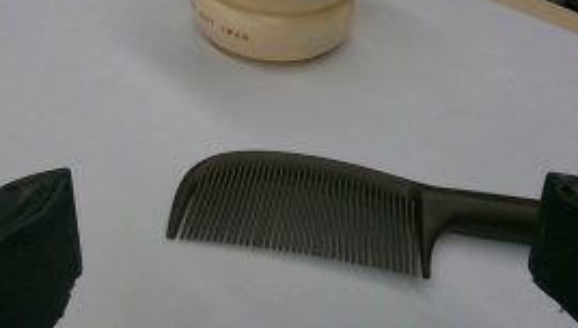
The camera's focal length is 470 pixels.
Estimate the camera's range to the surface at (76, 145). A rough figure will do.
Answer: about 216 mm
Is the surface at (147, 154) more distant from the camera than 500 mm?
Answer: no
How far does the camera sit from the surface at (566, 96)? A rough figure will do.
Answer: about 286 mm
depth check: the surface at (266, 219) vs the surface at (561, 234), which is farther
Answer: the surface at (266, 219)
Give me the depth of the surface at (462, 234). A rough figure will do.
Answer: about 201 mm
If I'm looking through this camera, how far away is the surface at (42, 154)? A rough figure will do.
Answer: about 210 mm
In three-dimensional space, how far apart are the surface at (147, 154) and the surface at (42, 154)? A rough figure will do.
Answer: about 48 mm
